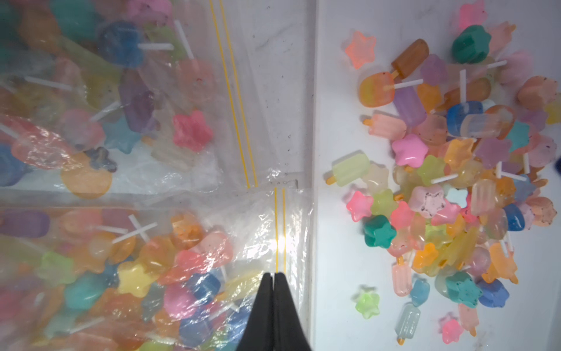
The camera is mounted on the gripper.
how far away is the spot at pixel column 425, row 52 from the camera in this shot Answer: About 13.9 centimeters.
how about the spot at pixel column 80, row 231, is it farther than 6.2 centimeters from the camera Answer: Yes.
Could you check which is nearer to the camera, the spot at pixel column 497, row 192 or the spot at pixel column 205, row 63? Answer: The spot at pixel column 205, row 63.
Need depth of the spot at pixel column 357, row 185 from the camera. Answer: About 14.9 centimeters.
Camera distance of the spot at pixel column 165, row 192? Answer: About 13.2 centimeters.
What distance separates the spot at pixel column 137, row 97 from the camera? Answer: About 11.4 centimeters.
